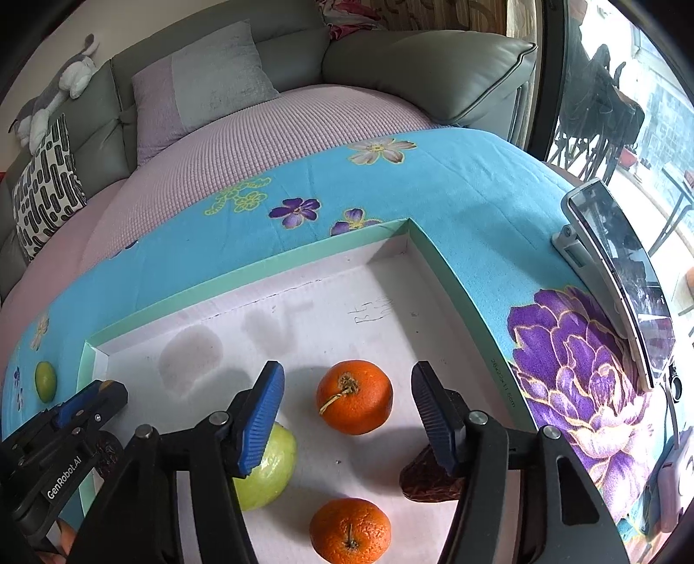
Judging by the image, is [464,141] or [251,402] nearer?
[251,402]

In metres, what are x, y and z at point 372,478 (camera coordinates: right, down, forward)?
(0.013, 0.087, 0.107)

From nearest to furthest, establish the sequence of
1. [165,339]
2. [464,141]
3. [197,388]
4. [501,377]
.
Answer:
[501,377] → [197,388] → [165,339] → [464,141]

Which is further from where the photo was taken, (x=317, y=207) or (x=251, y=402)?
(x=317, y=207)

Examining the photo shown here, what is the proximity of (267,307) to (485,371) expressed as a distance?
137 millimetres

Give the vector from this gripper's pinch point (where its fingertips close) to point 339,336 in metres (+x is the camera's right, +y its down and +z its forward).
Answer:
(-0.005, -0.015, 0.024)

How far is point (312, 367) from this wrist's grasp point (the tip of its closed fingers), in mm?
25

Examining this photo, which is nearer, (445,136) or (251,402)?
(251,402)

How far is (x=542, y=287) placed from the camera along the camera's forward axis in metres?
0.147

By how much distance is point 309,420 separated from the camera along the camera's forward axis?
0.128 m

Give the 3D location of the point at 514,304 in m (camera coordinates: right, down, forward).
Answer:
(0.107, 0.004, 0.145)

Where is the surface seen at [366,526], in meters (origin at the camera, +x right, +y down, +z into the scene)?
(0.008, 0.089, 0.076)

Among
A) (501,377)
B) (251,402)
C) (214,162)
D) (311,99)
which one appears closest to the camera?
(251,402)

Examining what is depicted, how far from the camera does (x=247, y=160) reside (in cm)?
31.6

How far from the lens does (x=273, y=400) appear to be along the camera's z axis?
0.314 feet

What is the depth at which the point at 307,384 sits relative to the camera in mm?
139

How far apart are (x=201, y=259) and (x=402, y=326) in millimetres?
179

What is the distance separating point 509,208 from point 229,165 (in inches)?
13.82

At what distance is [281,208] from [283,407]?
0.174 meters

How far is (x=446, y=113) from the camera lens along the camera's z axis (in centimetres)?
32.5

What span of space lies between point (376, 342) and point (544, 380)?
0.104 metres

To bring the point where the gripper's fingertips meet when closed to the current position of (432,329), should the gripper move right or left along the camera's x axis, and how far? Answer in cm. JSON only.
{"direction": "right", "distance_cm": 4.9}

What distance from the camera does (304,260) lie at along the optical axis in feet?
0.535

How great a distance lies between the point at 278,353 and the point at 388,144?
266 millimetres

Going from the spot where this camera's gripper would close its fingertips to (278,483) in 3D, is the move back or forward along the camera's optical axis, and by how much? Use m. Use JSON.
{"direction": "back", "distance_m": 0.038}

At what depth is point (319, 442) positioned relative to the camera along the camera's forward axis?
12.1cm

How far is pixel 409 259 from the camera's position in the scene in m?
0.174
